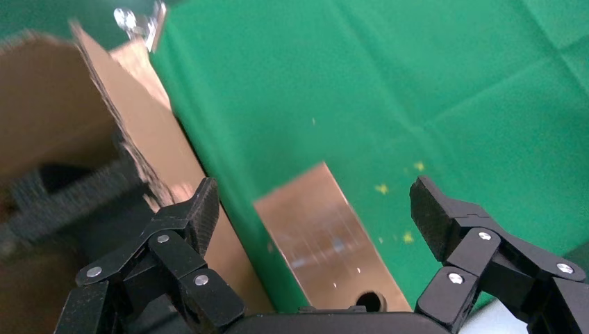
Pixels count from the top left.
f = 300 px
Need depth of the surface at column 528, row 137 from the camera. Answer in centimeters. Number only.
44.7
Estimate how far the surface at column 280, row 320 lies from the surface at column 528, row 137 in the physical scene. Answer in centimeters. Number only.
52.2
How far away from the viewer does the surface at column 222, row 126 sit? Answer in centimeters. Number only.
41.2
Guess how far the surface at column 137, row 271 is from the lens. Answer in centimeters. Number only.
9.7
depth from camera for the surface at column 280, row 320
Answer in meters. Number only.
0.072
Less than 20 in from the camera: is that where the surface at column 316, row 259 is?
Yes.
